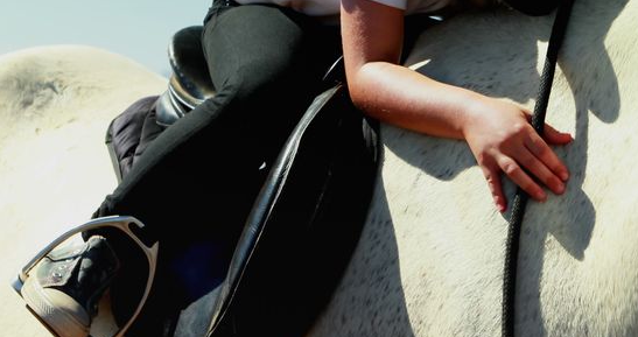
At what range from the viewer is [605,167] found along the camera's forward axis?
55.5 inches

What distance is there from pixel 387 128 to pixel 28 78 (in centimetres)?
148

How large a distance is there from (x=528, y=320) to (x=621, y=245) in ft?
0.59

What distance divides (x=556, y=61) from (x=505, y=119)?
145 millimetres

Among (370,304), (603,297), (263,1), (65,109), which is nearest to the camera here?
(603,297)

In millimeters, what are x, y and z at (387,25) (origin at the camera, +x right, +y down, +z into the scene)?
(121, -253, 1676)

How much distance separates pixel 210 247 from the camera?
186cm

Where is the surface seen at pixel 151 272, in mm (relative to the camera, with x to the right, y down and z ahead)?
(-315, 194, 1852)

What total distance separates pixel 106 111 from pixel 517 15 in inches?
53.9

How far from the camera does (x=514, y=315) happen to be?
4.69 feet

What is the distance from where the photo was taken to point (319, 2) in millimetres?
1872

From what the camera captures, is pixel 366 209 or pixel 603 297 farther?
pixel 366 209

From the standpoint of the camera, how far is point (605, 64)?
4.78 feet

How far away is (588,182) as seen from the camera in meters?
1.42

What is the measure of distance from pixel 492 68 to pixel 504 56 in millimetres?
30

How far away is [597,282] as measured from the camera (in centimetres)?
138

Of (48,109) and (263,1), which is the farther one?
(48,109)

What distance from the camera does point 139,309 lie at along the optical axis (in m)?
1.84

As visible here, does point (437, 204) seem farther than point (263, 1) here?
No

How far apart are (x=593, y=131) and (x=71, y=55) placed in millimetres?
1965

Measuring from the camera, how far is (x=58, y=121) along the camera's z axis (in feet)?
8.80

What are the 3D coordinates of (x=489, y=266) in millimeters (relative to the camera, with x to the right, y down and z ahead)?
(261, 150, 1469)

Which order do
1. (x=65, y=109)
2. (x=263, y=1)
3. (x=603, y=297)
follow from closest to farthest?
(x=603, y=297) → (x=263, y=1) → (x=65, y=109)
